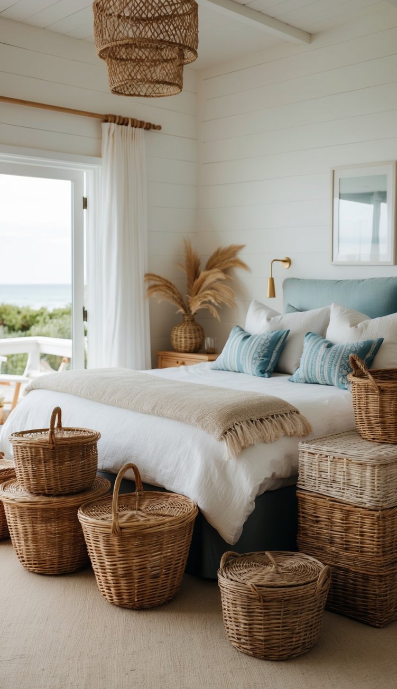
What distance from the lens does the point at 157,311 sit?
5.28 m

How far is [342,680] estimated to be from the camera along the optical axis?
2.10 meters

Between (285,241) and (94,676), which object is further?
(285,241)

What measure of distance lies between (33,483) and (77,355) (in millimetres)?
2071

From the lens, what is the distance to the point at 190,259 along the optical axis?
17.1ft

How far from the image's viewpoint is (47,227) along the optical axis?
4.69 meters

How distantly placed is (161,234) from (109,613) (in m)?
3.27

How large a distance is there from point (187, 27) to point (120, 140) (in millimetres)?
2001

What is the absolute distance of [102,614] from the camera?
2.52 metres

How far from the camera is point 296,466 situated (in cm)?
284

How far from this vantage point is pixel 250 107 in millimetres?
4974

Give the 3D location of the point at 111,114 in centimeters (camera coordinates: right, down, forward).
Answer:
(-62, -163, 480)

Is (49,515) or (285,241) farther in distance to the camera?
(285,241)

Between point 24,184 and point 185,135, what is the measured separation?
1.44m

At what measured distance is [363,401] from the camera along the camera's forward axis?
2735mm

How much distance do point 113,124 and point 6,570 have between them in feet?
10.3

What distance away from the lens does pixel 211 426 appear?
2716 millimetres

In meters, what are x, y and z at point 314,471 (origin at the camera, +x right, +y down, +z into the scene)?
(0.45, 0.49, 2.64)

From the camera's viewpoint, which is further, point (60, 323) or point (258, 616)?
point (60, 323)

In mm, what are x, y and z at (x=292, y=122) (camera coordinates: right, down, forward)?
(651, -1539, 4696)

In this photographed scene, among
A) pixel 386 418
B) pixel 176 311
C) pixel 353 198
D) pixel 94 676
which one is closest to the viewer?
pixel 94 676

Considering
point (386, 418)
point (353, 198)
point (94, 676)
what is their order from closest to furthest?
1. point (94, 676)
2. point (386, 418)
3. point (353, 198)

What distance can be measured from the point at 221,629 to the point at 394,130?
307 centimetres
